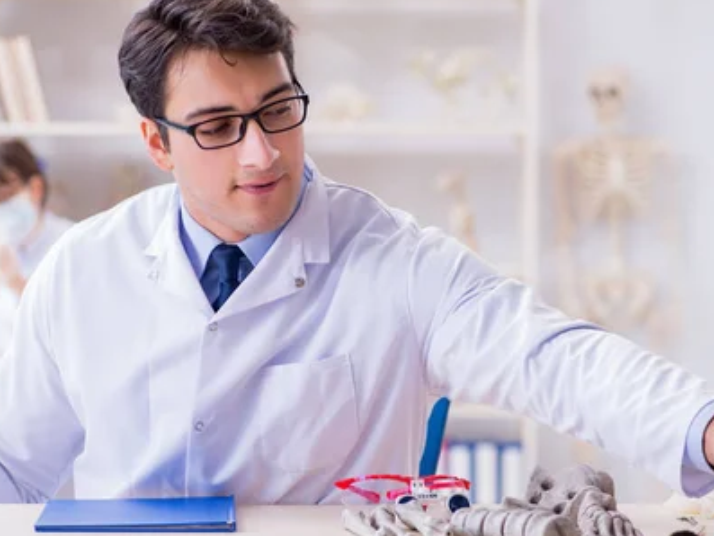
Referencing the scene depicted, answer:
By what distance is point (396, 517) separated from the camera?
1.52 m

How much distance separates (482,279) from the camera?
6.04ft

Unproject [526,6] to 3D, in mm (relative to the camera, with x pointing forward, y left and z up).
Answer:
(4488, -534, 827)

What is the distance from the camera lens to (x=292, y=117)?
1833 millimetres

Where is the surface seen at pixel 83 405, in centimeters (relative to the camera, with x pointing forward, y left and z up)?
(191, 37, -19)

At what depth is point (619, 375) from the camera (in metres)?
1.59

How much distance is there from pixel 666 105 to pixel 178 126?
328 centimetres

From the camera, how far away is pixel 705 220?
4811mm

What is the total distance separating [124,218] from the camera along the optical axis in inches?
78.8

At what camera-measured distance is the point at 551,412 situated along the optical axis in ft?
5.50

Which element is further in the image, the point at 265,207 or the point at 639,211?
the point at 639,211

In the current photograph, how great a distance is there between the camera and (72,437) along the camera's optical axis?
200 centimetres

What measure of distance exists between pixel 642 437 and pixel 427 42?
3.45 meters

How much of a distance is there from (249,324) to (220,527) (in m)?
0.38

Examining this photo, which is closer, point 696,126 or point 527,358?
point 527,358

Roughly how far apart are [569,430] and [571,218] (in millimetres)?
3199

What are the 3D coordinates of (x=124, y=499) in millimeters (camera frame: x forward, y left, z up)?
(1732, 286, -285)

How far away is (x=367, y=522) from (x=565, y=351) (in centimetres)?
32

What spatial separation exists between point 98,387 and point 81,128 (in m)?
2.74

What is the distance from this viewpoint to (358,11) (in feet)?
15.9

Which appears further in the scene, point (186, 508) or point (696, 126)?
point (696, 126)
